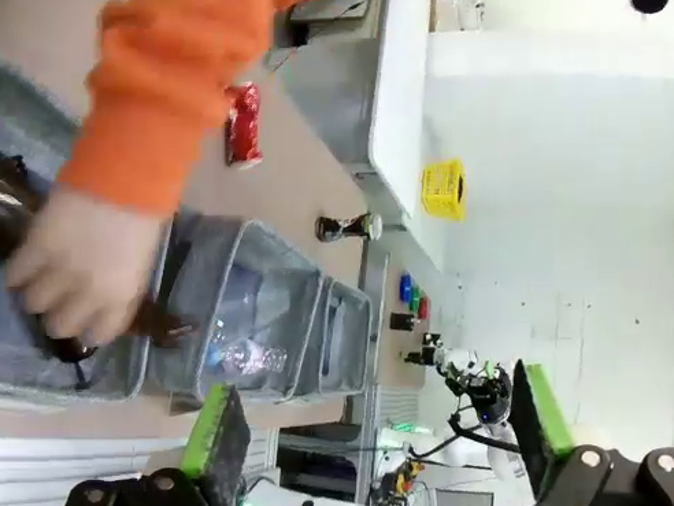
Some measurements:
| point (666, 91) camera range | 1.93 meters |
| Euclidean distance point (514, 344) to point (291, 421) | 2.86 meters |
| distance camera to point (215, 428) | 0.12 meters |
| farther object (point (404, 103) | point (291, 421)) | Point (404, 103) |
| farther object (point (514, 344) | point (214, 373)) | Point (514, 344) |
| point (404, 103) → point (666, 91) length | 1.33 meters |
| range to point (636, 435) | 2.92 meters |
